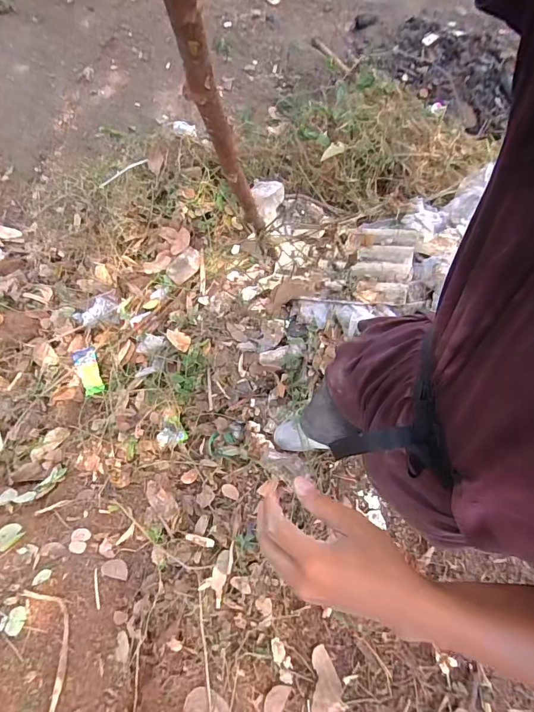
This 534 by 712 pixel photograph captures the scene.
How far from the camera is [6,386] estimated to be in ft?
4.418

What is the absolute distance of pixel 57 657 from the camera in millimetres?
948

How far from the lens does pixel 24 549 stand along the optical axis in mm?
1083

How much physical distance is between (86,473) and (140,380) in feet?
1.058

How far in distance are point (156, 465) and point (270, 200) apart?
927mm

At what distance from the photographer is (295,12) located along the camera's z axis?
207.3 centimetres

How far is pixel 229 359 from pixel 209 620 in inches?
27.76

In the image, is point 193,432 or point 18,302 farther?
point 18,302

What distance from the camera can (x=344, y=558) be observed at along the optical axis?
1.110 ft

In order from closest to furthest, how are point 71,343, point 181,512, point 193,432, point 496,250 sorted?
point 496,250 < point 181,512 < point 193,432 < point 71,343

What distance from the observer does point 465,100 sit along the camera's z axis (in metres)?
1.716

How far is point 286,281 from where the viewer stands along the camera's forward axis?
1369 mm

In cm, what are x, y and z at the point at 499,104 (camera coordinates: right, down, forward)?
(101.2, -109.2, 173.9)

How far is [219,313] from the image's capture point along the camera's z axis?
1384 mm

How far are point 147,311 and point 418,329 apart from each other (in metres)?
1.107

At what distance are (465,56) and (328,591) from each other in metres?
2.328

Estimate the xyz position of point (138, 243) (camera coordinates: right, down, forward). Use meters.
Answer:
(-0.476, -0.414, 1.478)

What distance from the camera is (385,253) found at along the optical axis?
1297 mm

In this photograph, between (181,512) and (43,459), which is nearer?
(181,512)

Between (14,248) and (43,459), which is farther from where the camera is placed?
(14,248)

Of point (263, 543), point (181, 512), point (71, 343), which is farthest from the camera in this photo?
point (71, 343)

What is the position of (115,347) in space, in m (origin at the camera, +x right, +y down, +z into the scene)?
(-0.531, -0.028, 1.404)

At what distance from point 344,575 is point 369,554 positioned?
0.101 feet
